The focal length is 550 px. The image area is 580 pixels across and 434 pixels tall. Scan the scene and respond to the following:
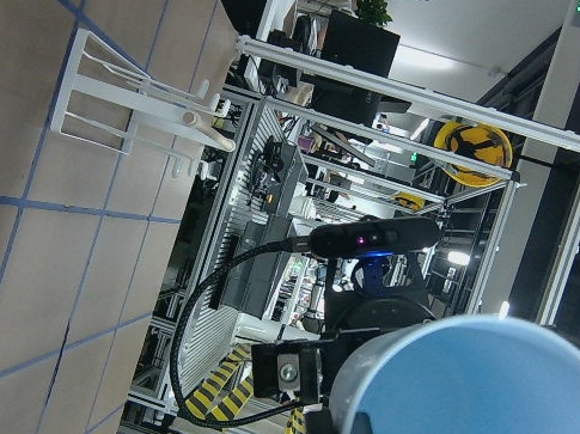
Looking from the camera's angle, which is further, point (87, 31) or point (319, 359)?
point (87, 31)

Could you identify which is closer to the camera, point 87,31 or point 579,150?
point 87,31

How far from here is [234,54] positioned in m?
1.413

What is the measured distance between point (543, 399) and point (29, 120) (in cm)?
63.6

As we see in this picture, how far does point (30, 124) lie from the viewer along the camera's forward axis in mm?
657

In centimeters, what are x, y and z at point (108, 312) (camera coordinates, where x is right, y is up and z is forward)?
(-36.0, -18.9, 109.1)

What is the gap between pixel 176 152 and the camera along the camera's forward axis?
111.6 cm

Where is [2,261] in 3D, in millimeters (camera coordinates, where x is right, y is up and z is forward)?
(-353, -55, 682)

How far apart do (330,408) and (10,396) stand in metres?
0.796

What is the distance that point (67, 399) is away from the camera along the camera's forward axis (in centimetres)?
102.0

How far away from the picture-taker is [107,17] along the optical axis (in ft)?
2.473

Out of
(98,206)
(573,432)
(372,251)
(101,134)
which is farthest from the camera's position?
(98,206)

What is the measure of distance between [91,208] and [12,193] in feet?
0.730

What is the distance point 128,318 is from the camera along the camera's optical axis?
4.024ft

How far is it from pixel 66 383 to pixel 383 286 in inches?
32.12

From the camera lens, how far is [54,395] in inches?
37.79

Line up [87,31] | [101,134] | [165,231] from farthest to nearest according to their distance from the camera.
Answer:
1. [165,231]
2. [101,134]
3. [87,31]

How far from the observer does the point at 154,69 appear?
0.960 m

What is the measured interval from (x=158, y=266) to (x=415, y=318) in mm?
1051

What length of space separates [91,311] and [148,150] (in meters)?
0.315

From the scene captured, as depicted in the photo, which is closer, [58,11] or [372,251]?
[372,251]

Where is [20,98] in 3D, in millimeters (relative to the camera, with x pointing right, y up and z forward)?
(-298, 131, 624)

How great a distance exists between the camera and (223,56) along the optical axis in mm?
1318
